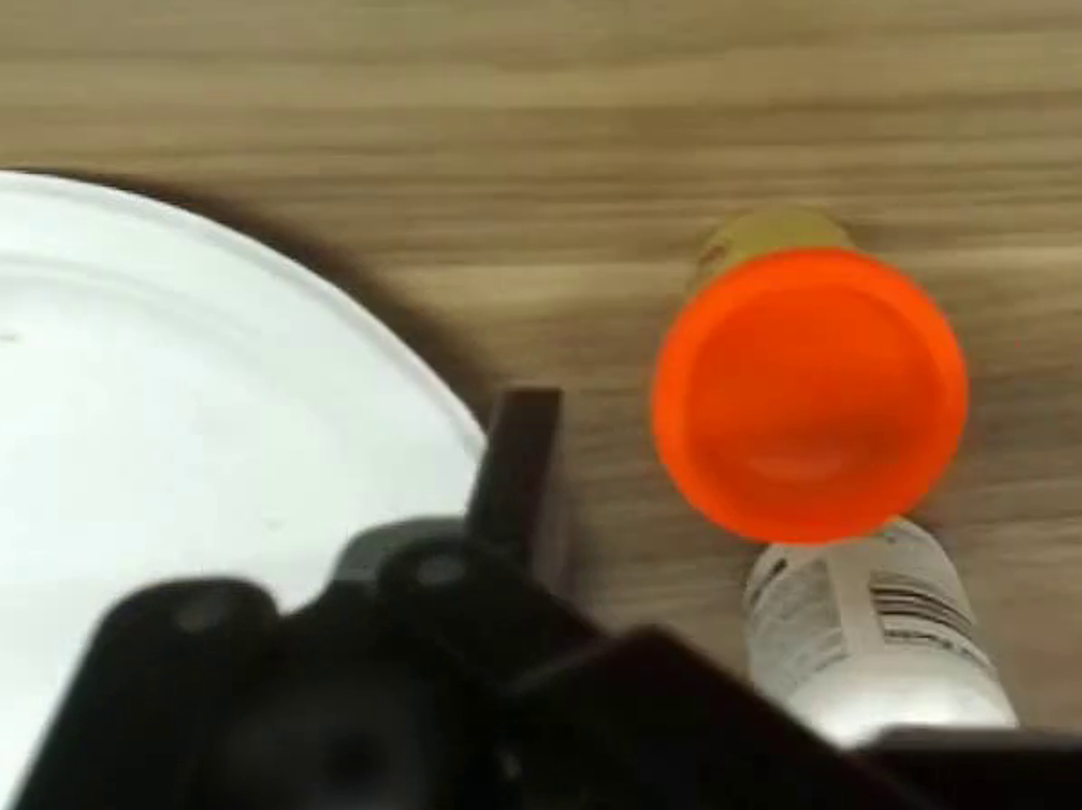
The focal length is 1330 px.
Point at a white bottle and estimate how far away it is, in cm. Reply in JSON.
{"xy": [863, 642], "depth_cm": 23.7}
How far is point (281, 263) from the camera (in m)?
0.251
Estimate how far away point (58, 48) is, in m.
0.251
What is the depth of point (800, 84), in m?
0.256
